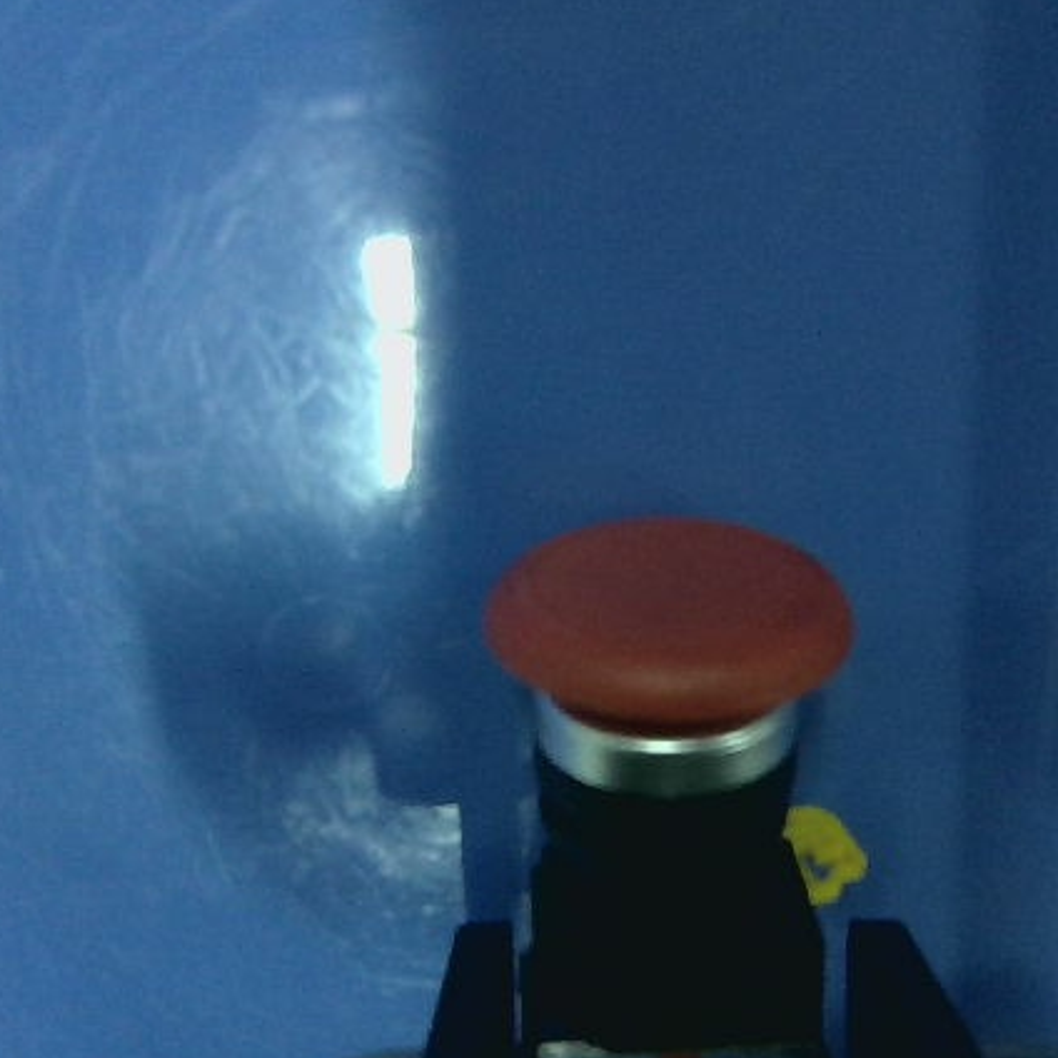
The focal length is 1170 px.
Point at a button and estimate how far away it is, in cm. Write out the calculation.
Pixel: (669, 622)
Opposite edges: (485, 626), (852, 626)
Size in the image = 852 - 485 = 367 px
Real size ≈ 4.3 cm
Distance from the camera = focal length × real size / size in the image = 1170 × 4.3 / 367 = 13.7 cm
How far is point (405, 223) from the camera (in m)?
0.134
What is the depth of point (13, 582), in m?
0.152
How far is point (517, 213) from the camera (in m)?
0.134
